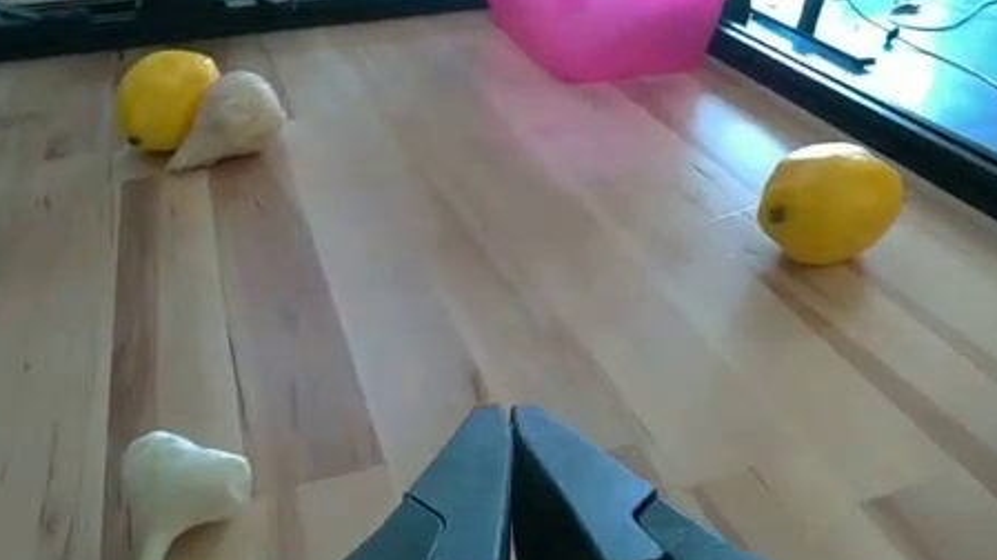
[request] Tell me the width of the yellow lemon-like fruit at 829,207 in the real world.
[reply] Close to 0.051 meters.
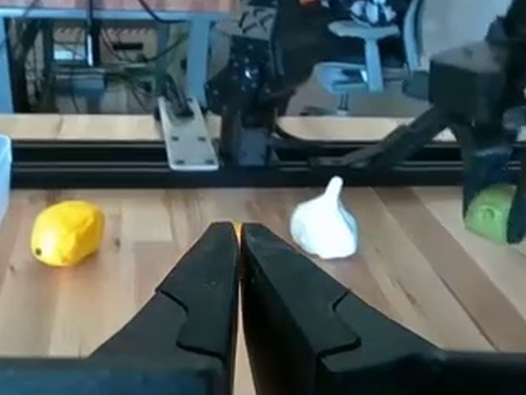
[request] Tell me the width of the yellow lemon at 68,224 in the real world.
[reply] Close to 0.054 meters.
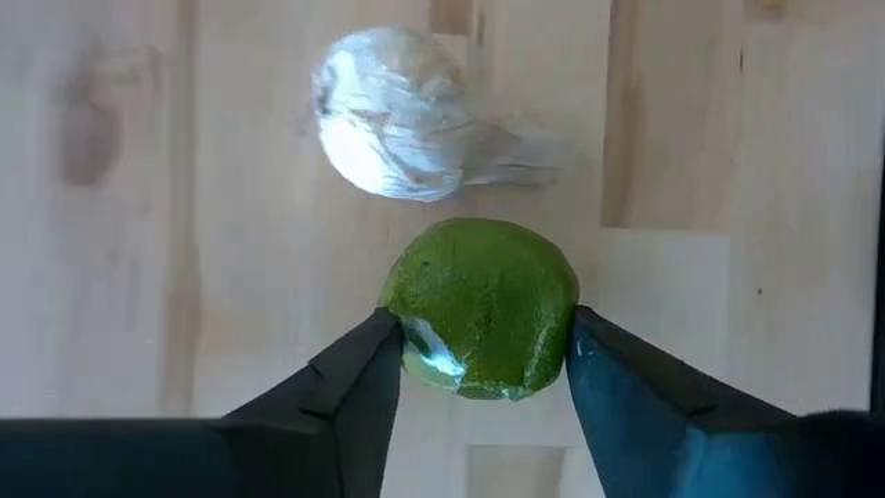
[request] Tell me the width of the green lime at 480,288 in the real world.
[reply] Close to 0.043 meters.
